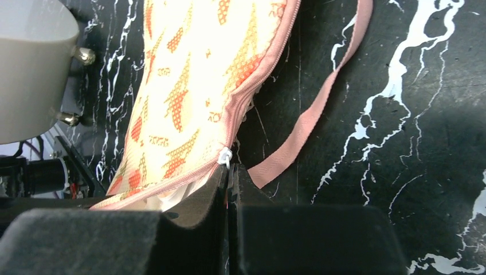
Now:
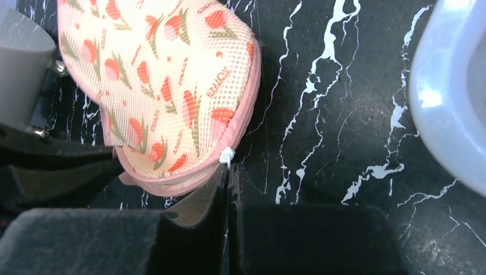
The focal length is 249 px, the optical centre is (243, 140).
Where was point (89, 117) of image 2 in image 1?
[112, 111]
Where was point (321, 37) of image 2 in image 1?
[385, 66]
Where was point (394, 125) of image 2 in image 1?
[478, 212]
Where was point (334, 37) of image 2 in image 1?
[404, 69]
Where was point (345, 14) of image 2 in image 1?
[427, 37]
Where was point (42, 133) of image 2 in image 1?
[71, 119]
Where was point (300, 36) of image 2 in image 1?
[354, 60]
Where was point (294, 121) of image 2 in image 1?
[333, 170]
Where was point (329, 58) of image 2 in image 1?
[392, 97]
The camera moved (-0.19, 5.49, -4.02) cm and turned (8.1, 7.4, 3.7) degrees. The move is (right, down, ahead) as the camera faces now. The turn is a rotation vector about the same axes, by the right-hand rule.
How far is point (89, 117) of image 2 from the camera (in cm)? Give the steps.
Same point in image 1: (112, 111)
Lens distortion: small
Without the rotation = (112, 111) rotated by (-8.1, -7.4, -3.7) degrees = (68, 156)
Parallax in y = 156 − 117 = 39 px
Pixels from centre = 156 − 140 = 16 px
Depth = (focal length × move down − pixels from centre × move ahead) ÷ parallax = (249 × 5.49 − 16 × (-4.02)) ÷ 39 = (1367.01 − (-64.32)) ÷ 39 = 1431.33 ÷ 39 = 36.7 cm
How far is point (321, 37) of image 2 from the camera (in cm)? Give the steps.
Same point in image 1: (385, 66)
Lens distortion: small
Without the rotation = (385, 66) rotated by (-8.1, -7.4, -3.7) degrees = (338, 99)
Parallax in y = 99 − 37 = 62 px
Pixels from centre = 99 − 140 = -41 px
Depth = (focal length × move down − pixels from centre × move ahead) ÷ parallax = (249 × 5.49 − (-41) × (-4.02)) ÷ 62 = (1367.01 − 164.82) ÷ 62 = 1202.19 ÷ 62 = 19.4 cm
